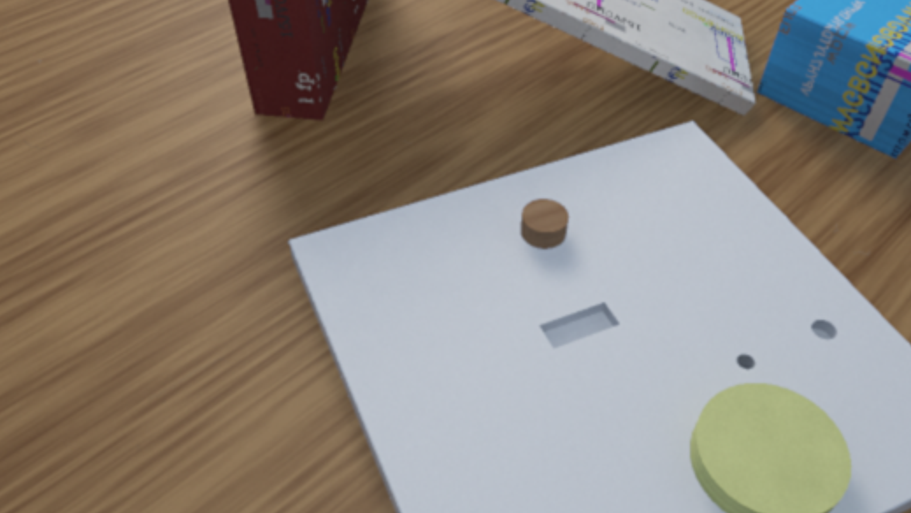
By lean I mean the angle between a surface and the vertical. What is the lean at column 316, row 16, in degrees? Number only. 0
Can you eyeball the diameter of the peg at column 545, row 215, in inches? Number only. 0.7
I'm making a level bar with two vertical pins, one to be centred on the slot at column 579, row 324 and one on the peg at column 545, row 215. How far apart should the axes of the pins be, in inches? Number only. 1.9
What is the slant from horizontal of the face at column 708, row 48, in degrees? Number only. 22
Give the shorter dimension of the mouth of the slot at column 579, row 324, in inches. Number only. 0.4
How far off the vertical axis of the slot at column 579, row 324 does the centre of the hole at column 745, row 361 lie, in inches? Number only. 2.3
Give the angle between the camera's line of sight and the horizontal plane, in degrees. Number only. 48
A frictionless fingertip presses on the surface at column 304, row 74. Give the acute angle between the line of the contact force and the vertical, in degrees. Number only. 90
